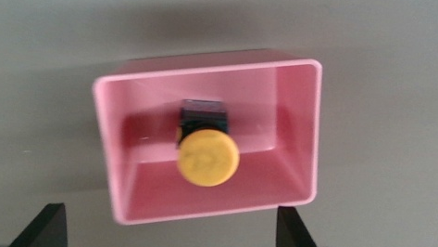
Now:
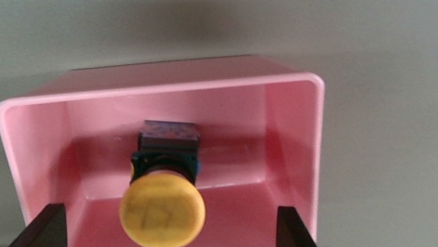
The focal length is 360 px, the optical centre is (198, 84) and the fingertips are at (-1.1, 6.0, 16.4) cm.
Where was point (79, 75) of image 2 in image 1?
[138, 62]
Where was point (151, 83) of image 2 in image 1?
[192, 67]
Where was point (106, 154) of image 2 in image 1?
[153, 127]
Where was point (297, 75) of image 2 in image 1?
[301, 60]
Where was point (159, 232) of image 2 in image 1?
[206, 172]
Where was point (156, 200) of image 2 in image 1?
[205, 147]
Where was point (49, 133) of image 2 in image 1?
[118, 106]
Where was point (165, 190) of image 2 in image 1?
[211, 140]
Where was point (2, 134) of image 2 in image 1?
[97, 101]
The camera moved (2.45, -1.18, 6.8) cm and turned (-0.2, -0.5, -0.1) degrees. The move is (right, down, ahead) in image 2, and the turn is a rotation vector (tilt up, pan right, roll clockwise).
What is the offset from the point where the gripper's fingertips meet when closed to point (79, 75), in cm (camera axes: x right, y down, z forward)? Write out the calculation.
Match in image 1: (138, 62)
Lens distortion: small
Corrected for the turn = (138, 62) rotated by (0.2, 0.5, 0.1) degrees = (141, 61)
Parallax in x = 141 - 79 = 62 px
Pixels from centre = 141 - 198 = -57 px
Depth = (focal length · move right - pixels from centre · move ahead) / parallax = (360 · 2.45 - (-57) · 6.8) / 62 = (882 - (-387.6)) / 62 = 1269.6 / 62 = 20.5 cm
Right of the camera = (x - centre x) · depth / focal length = (79 - 198) · 20.5 / 360 = -6.8 cm
Down from the camera = (y - centre y) · depth / focal length = (75 - 84) · 20.5 / 360 = -0.5 cm
From the fingertips = (right, down, depth) - fingertips = (-6.8, -0.5, 20.5) - (-1.1, 6.0, 16.4) = (-5.7, -6.5, 4.1) cm
Between the fingers? no
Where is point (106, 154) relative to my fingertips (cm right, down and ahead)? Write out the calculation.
Match in image 1: (153, 127)
Lens distortion: small
Corrected for the turn = (153, 127) rotated by (0.2, 0.5, 0.1) degrees = (156, 126)
Parallax in x = 156 - 106 = 50 px
Pixels from centre = 156 - 198 = -42 px
Depth = (focal length · move right - pixels from centre · move ahead) / parallax = (360 · 2.45 - (-42) · 6.8) / 50 = (882 - (-285.6)) / 50 = 1167.6 / 50 = 23.4 cm
Right of the camera = (x - centre x) · depth / focal length = (106 - 198) · 23.4 / 360 = -6.0 cm
Down from the camera = (y - centre y) · depth / focal length = (154 - 84) · 23.4 / 360 = 4.5 cm
From the fingertips = (right, down, depth) - fingertips = (-6.0, 4.5, 23.4) - (-1.1, 6.0, 16.4) = (-4.9, -1.5, 7.0) cm
Between the fingers? no
